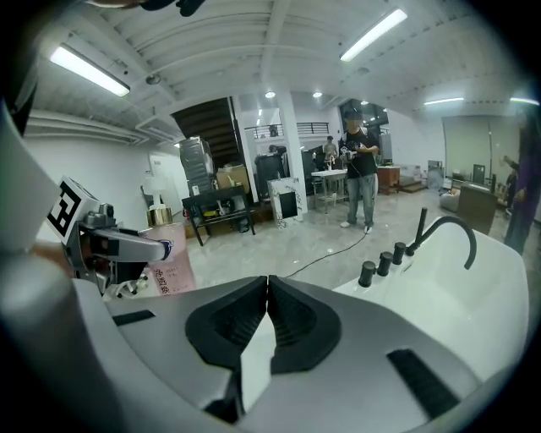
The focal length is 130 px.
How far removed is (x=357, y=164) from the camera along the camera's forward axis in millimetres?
1403

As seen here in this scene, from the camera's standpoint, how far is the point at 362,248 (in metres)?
1.293

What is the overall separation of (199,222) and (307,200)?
7.402 feet

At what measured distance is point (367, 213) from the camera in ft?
5.067

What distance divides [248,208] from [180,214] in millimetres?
3001

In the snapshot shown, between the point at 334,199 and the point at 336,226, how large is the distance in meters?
0.769

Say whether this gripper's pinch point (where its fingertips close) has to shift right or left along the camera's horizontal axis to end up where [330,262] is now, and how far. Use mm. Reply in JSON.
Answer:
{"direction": "right", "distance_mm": 645}

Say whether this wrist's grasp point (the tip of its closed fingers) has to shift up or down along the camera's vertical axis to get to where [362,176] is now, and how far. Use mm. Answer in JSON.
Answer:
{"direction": "up", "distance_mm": 558}

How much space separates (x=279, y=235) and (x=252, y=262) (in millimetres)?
658

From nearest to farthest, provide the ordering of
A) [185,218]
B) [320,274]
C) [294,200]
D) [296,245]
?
[320,274]
[296,245]
[294,200]
[185,218]

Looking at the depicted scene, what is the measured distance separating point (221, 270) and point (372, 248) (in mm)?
1807

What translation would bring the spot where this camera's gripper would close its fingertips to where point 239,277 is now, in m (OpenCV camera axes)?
(-0.311, 0.604, 1.146)

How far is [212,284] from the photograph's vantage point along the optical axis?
120.8cm

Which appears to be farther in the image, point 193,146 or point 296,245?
point 193,146

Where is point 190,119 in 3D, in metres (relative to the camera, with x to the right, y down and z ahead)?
(-1.827, -2.206, 2.270)

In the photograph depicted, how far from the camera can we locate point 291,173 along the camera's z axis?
2448 millimetres

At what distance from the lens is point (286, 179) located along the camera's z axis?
1.947 meters

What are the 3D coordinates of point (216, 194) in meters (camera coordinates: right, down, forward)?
(-0.804, -0.309, 1.849)

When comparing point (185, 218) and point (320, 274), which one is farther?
point (185, 218)

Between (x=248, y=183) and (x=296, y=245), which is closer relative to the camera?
(x=296, y=245)

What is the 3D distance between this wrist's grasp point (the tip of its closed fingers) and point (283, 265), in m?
1.327

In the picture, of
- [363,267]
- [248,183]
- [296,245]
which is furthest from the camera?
[248,183]

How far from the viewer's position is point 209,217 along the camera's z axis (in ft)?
7.475

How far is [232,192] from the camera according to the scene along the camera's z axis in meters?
1.883

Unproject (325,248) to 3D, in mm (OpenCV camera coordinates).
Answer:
(667, 399, 1459)

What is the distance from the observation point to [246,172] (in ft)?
7.773

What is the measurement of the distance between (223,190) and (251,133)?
2.233 meters
